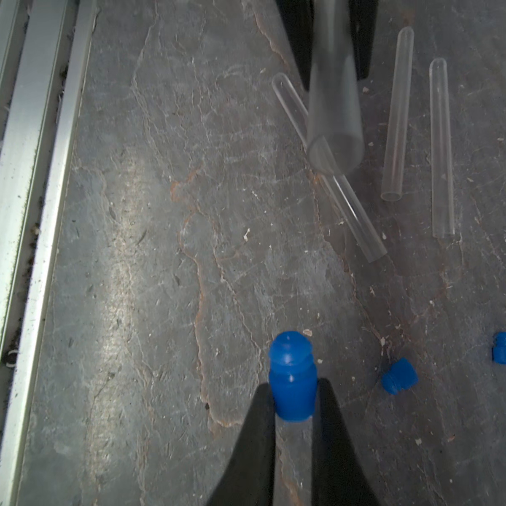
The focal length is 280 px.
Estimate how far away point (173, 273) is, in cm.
18.3
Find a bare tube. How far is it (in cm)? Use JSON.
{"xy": [401, 83], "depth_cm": 24.5}
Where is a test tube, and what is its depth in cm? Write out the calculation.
Location: (438, 71)
Endpoints: (440, 57), (443, 237)
Apparent size = √((443 - 440)² + (237 - 57)²) = 180 px
True size ≈ 15.8 cm
Distance from the camera = focal length × true size / apparent size = 280 × 15.8 / 180 = 24.6 cm
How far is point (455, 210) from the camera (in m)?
0.232
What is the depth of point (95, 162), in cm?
18.8
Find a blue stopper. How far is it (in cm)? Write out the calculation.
Location: (292, 375)
Endpoints: (269, 376), (316, 376)
Apparent size = 316 - 269 = 47 px
True size ≈ 1.5 cm
Distance from the camera = focal length × true size / apparent size = 280 × 1.5 / 47 = 8.9 cm
